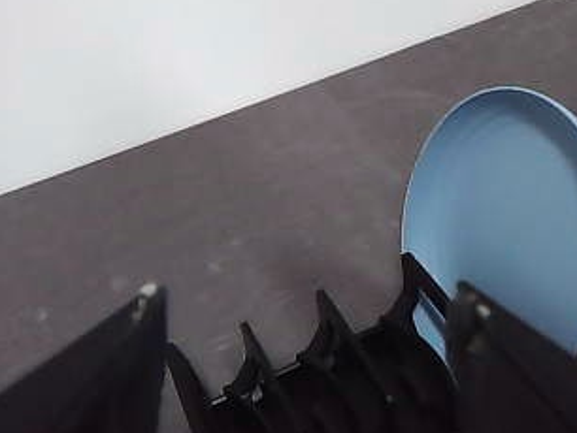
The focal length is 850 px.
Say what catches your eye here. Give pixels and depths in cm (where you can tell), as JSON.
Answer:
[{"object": "plate rack", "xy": [313, 430]}, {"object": "light blue plate", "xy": [515, 209], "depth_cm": 55.3}]

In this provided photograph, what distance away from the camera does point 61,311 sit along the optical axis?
0.72 m

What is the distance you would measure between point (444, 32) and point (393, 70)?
0.306 feet

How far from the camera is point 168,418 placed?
61.1 cm

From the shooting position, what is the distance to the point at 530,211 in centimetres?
54.0

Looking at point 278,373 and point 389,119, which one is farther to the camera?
point 389,119

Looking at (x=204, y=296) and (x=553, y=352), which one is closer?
(x=553, y=352)

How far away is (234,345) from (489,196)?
22.1 cm

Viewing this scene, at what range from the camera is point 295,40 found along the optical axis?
903 millimetres

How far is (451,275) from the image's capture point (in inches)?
23.47

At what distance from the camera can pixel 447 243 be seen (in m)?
0.60

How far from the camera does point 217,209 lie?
784mm

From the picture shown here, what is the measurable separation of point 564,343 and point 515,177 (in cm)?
11.1

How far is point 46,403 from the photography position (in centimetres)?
9.6

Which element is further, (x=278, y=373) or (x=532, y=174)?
(x=278, y=373)

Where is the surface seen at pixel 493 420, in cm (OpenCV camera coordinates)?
(2.6, 2.6, 11.1)

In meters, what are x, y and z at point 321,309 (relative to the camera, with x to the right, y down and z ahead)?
(0.022, 0.062, 0.581)

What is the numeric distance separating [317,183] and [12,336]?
0.29 metres
